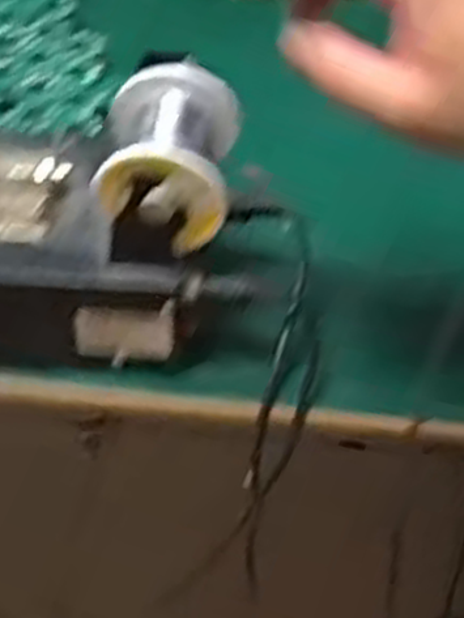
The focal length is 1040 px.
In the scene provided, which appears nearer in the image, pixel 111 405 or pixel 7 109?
pixel 111 405

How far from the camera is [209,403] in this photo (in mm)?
581

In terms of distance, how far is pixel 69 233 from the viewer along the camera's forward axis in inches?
21.90

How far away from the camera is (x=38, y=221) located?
1.833 ft

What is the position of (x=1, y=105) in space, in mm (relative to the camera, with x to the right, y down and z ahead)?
(-157, -138, 724)

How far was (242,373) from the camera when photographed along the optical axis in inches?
23.35

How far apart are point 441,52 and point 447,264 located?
0.253m

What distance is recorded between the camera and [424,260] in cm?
65.3

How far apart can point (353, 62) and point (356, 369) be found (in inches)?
9.15

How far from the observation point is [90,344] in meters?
0.566

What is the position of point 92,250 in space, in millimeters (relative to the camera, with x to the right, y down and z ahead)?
(-73, -30, 546)

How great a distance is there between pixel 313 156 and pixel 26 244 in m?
0.298

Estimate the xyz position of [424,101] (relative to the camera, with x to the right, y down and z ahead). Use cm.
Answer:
(7.7, -8.3, 42.9)

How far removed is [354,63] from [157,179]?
116mm

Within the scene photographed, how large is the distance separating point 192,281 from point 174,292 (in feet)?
0.046

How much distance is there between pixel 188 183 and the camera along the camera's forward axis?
1.633 ft

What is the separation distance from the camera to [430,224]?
2.202ft

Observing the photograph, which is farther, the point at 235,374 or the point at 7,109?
the point at 7,109

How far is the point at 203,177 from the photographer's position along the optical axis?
497 millimetres
